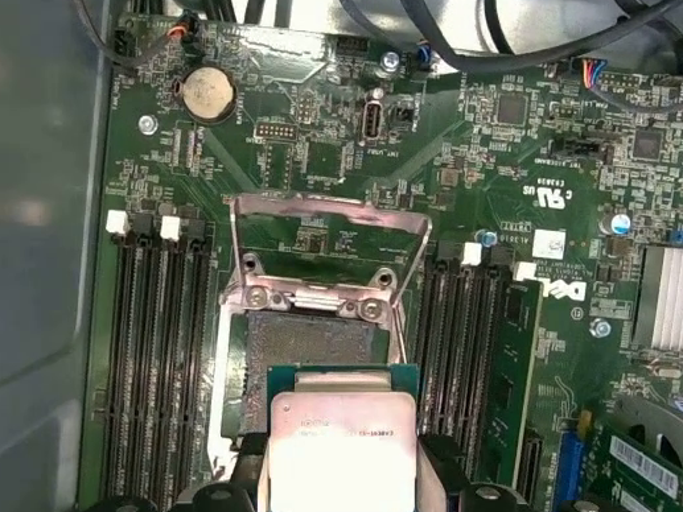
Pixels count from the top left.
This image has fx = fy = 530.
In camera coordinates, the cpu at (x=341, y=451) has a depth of 15.2cm.
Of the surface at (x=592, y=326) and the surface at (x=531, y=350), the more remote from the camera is the surface at (x=592, y=326).
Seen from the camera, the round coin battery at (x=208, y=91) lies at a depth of 20.5cm.
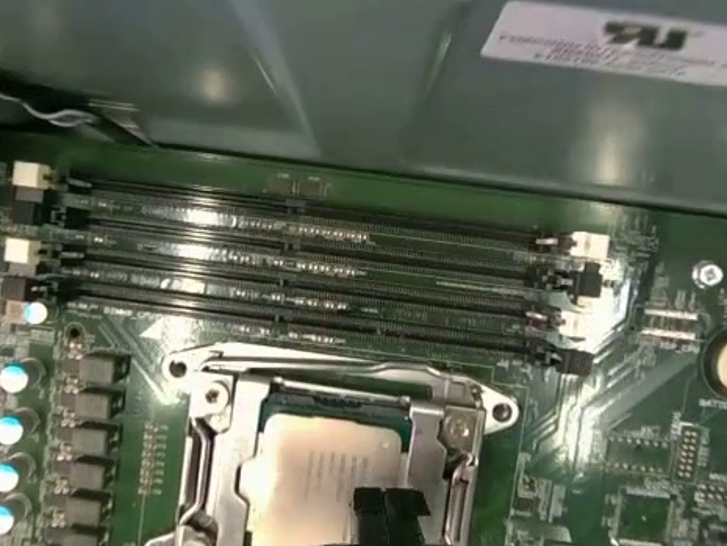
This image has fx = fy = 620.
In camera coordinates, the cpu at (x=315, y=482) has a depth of 17.5cm.
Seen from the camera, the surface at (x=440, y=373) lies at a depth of 17.9cm.
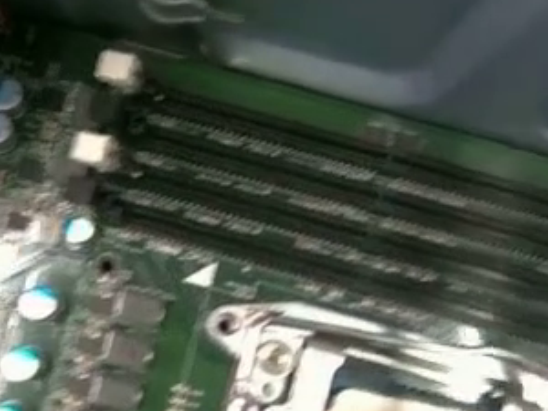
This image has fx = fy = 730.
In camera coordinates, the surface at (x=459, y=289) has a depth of 18.8cm.
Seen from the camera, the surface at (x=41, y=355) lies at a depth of 16.7cm.
